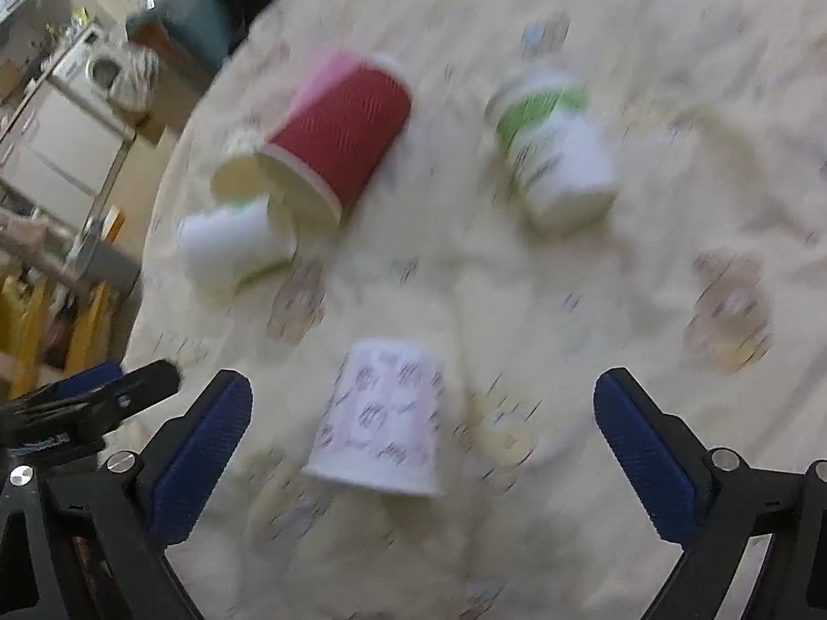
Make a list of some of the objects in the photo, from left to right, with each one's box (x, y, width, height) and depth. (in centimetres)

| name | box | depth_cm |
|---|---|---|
| clear plastic bag | [107, 26, 53, 89] | 73.5 |
| white paper cup | [177, 195, 119, 96] | 29.6 |
| white paper cup | [210, 124, 73, 80] | 33.3 |
| red paper cup | [256, 60, 155, 167] | 28.5 |
| white paper cup | [303, 338, 140, 159] | 17.3 |
| white paper cup | [485, 64, 133, 169] | 21.8 |

